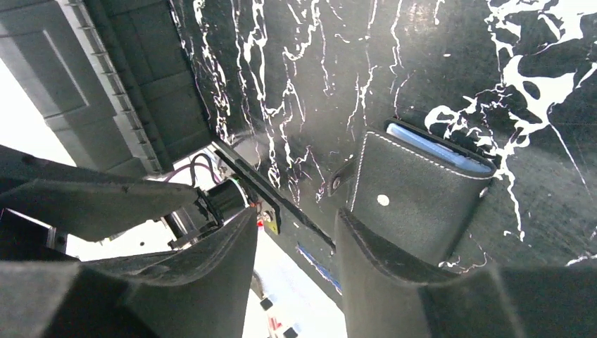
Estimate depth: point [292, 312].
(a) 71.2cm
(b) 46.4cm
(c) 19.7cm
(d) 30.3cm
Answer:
(a)
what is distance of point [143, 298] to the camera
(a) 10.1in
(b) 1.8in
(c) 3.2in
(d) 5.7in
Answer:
(b)
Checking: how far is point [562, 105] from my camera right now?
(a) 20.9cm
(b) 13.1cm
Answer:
(b)
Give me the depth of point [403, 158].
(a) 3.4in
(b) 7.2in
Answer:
(b)
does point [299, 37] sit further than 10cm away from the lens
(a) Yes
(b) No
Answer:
(a)
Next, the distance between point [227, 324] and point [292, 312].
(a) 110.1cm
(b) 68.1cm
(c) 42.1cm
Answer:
(b)
